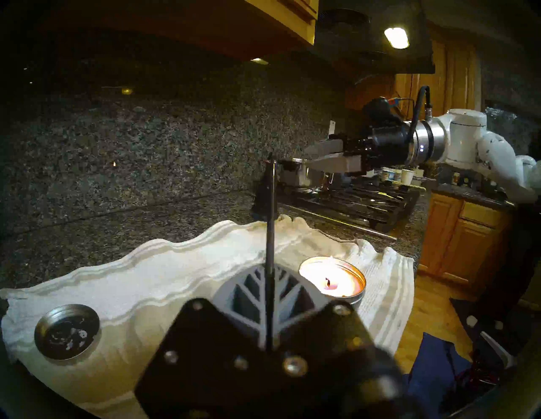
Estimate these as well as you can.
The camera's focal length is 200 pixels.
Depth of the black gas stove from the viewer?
About 26.5 in
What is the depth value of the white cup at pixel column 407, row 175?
About 49.5 in
